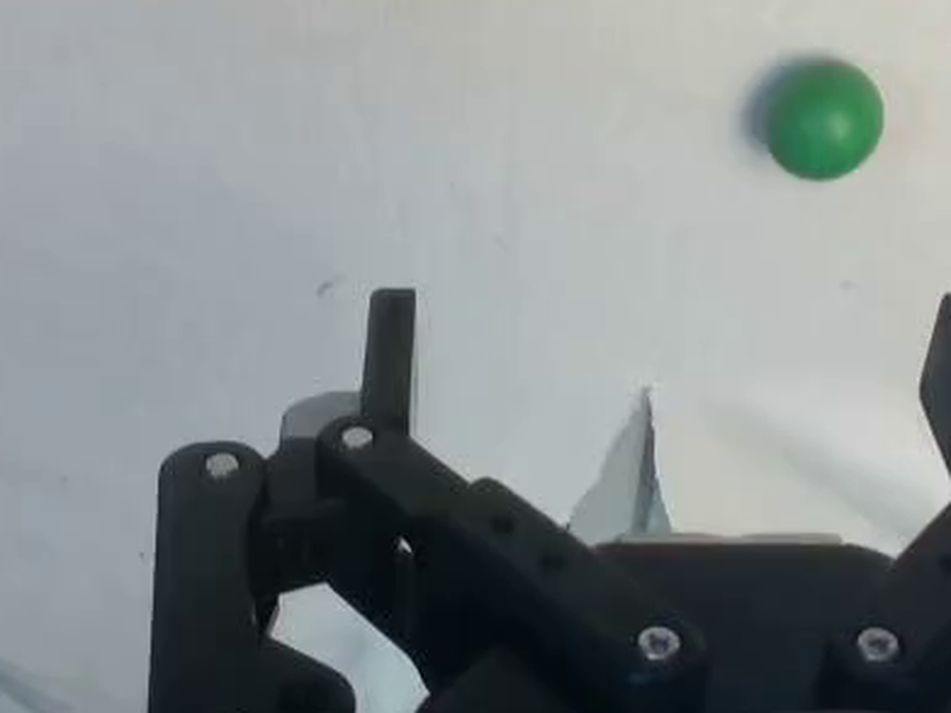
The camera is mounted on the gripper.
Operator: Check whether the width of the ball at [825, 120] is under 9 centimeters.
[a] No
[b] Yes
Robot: [b]
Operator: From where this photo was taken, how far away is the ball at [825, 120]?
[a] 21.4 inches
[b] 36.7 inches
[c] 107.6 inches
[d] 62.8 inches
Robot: [a]
